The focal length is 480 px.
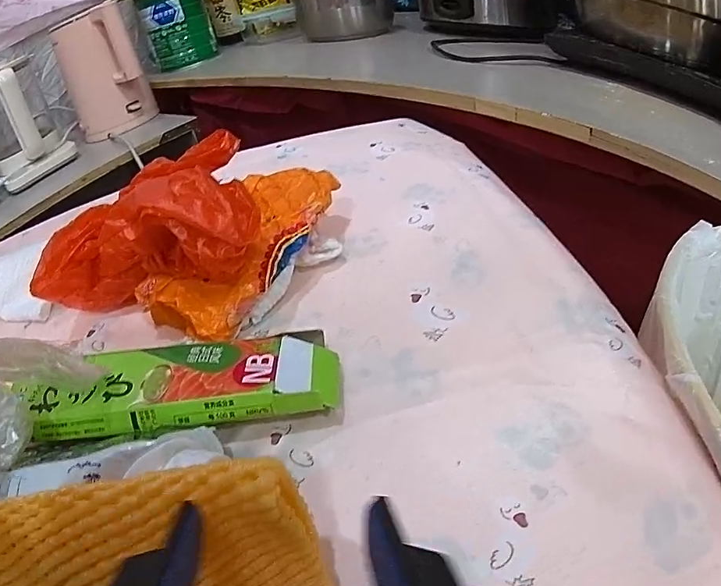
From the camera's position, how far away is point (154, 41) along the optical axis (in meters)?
0.787

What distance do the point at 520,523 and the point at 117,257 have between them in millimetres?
242

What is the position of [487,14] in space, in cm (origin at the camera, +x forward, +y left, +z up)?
(66.2, -21.3, 45.0)

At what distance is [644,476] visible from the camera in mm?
155

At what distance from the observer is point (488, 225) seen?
295 millimetres

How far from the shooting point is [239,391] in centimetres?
18.0

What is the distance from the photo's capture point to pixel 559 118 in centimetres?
37.8

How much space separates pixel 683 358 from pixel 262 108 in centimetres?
67.2

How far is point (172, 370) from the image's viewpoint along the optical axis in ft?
0.643

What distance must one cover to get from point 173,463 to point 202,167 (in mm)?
154

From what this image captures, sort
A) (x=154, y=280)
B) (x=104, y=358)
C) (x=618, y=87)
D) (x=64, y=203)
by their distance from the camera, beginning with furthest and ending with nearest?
(x=64, y=203) > (x=618, y=87) > (x=154, y=280) > (x=104, y=358)

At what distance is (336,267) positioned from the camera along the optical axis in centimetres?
28.1

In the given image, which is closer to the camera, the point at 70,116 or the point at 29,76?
the point at 29,76

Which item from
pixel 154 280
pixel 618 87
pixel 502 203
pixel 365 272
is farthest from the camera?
pixel 618 87

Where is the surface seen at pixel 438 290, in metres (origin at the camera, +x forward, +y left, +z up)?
(0.254, -0.041, 0.002)

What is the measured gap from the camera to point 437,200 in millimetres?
326

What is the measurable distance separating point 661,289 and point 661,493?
11.1 centimetres

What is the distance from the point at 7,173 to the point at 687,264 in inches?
35.08

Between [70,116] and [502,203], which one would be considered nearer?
[502,203]

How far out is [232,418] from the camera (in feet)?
0.591

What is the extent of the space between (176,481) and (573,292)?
8.37 inches

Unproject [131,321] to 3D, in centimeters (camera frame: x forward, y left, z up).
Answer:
(27.1, 13.8, -1.3)
